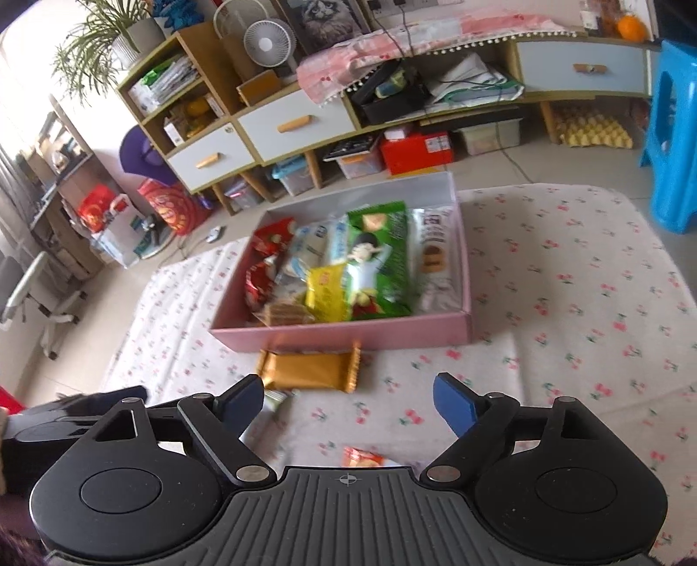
To reach the cookie packet seen at (434, 246), the gold packet seen at (279, 370) would have to move horizontally in the image, toward the right.
direction to move the pink box seen at (446, 329) to reach the gold packet seen at (279, 370), left or right: left
Considering only the image's vertical axis, the way the gold packet seen at (279, 370) lies from the green bag seen at (378, 264) is down.
In image terms, the vertical direction the cookie packet seen at (434, 246) must move to reach the gold packet seen at (279, 370) is down.
